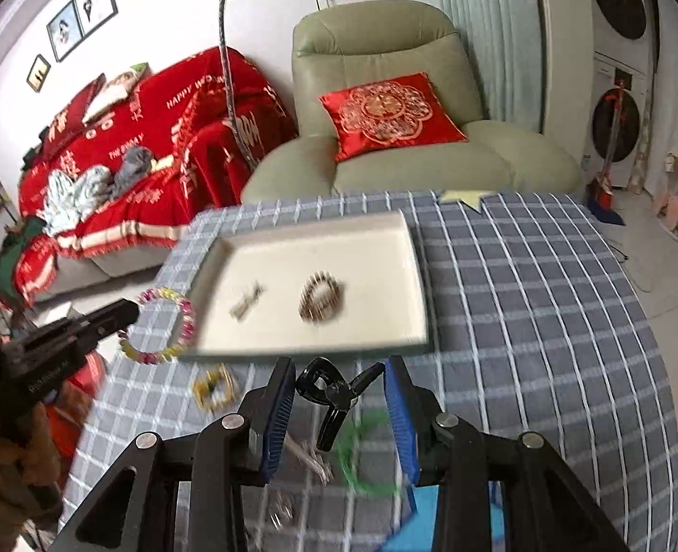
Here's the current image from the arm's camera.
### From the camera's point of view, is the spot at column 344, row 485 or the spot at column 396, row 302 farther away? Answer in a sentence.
Of the spot at column 396, row 302 and the spot at column 344, row 485, the more distant from the viewpoint is the spot at column 396, row 302.

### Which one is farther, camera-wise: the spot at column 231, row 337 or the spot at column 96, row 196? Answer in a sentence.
Of the spot at column 231, row 337 and the spot at column 96, row 196, the one farther from the camera is the spot at column 96, row 196.

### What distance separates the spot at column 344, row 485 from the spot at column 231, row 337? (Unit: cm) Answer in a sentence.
The distance separating the spot at column 344, row 485 and the spot at column 231, row 337 is roughly 21.3 centimetres.

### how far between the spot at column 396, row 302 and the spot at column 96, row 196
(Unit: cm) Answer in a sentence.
The direct distance between the spot at column 396, row 302 and the spot at column 96, row 196 works out to 165.0 centimetres.

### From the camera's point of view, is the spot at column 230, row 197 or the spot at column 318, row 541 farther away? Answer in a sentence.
Of the spot at column 318, row 541 and the spot at column 230, row 197, the camera is farther from the spot at column 230, row 197.

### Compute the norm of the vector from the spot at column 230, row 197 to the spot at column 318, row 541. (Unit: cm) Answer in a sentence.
As the crow flies, the spot at column 230, row 197 to the spot at column 318, row 541 is 98.4 centimetres.

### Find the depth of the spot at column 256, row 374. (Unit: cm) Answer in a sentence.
The distance between the lens and the spot at column 256, row 374 is 29.9 centimetres.

